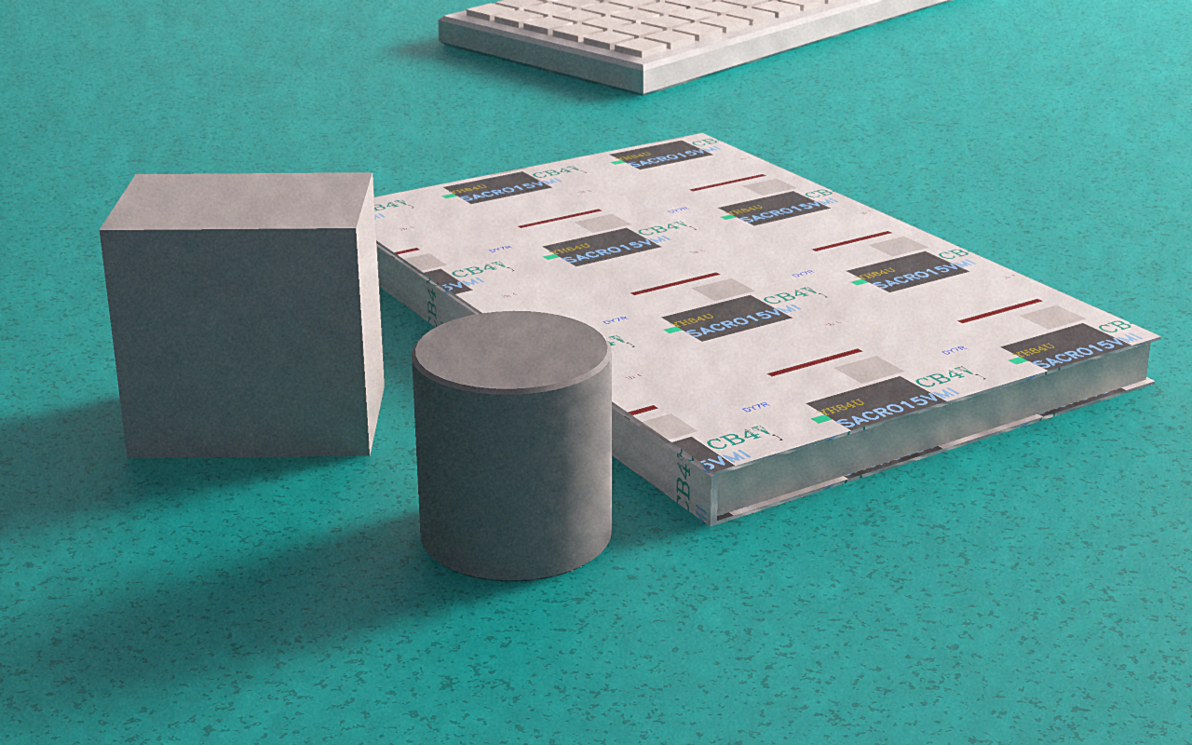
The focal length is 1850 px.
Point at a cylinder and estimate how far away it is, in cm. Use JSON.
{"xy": [513, 444], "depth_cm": 41.7}
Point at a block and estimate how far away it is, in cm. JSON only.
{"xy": [246, 314], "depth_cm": 47.4}
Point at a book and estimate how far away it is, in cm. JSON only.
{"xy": [756, 317], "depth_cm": 53.8}
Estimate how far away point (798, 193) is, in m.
0.637
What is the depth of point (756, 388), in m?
0.494
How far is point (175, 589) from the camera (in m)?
0.430
